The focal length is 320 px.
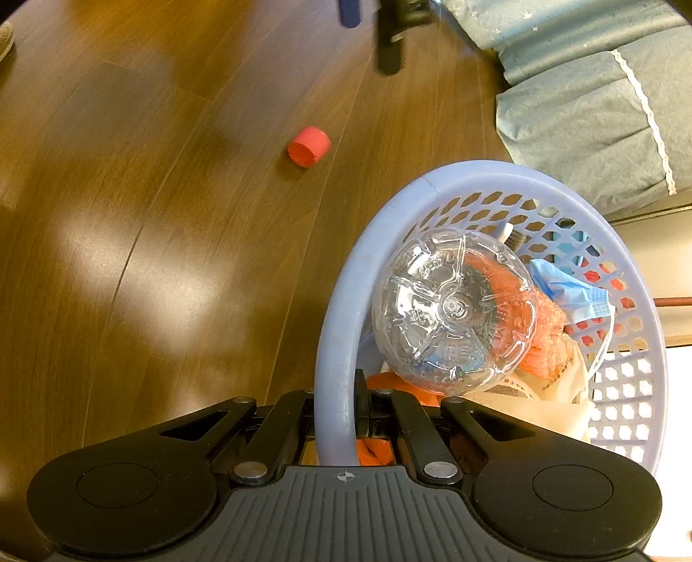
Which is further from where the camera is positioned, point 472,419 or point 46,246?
point 46,246

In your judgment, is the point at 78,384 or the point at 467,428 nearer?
the point at 467,428

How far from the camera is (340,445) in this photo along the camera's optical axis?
95 millimetres

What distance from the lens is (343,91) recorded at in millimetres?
358

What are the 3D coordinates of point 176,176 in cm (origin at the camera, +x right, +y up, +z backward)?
(-12.4, 12.6, -25.5)

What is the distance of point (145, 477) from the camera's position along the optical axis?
54 millimetres

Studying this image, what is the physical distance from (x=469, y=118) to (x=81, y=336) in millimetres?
691

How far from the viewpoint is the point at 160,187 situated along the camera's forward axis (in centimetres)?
24.8

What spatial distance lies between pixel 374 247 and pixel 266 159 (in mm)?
240

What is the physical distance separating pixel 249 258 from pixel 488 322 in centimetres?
20.1

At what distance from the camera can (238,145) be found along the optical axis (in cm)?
28.5

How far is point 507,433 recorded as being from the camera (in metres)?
0.075

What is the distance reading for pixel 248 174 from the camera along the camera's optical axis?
0.287 metres

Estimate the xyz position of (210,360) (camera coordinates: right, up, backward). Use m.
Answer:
(-0.086, -0.032, -0.256)

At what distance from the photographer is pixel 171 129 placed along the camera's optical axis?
254 mm

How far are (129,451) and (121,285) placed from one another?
0.683 ft

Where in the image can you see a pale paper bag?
(541,407)

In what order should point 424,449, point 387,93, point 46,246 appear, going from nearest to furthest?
point 424,449
point 46,246
point 387,93

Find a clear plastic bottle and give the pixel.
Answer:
(454, 309)

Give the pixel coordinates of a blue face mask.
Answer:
(571, 290)
